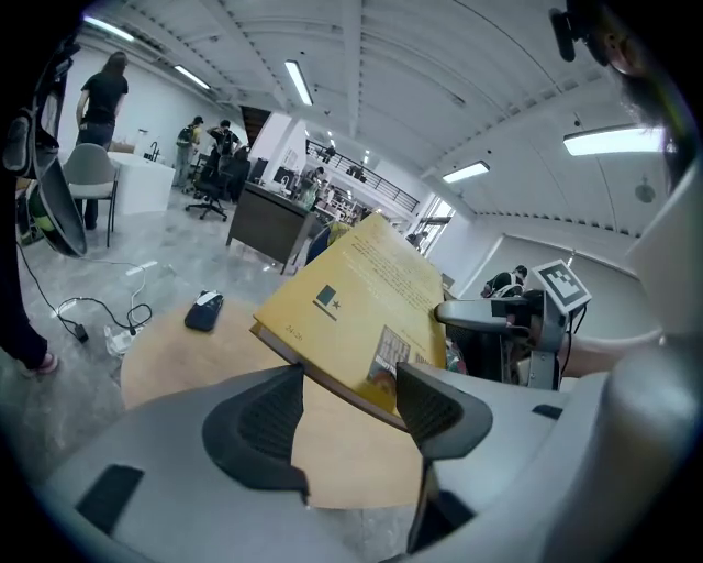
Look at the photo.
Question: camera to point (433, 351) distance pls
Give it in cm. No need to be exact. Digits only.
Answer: 13

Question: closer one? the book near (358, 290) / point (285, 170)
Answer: book near (358, 290)

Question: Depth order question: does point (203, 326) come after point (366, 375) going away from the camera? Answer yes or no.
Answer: Yes

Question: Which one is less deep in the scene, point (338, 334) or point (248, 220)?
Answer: point (338, 334)

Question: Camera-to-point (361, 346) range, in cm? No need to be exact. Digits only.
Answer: 10

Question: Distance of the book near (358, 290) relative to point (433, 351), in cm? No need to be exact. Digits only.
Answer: 8

